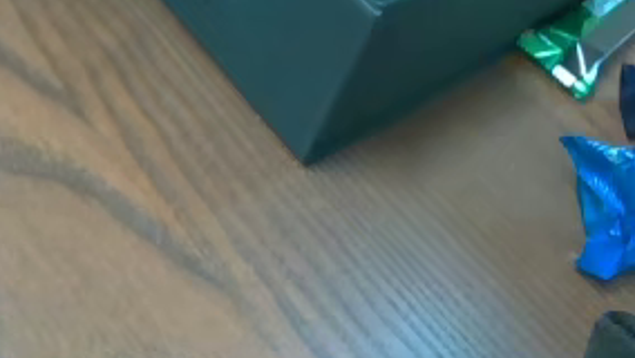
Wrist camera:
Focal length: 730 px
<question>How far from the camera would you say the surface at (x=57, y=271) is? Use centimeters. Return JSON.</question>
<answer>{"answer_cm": 22.1}</answer>
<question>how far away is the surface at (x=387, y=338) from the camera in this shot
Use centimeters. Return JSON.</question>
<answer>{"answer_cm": 24.7}</answer>
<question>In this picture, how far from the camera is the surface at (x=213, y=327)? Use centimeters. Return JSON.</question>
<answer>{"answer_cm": 22.9}</answer>
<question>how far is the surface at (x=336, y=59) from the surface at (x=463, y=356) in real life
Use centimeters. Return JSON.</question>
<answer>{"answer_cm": 10.6}</answer>
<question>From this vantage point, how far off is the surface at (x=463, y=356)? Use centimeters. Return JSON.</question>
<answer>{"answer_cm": 25.3}</answer>
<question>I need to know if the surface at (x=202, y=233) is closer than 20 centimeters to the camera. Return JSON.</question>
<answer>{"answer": false}</answer>
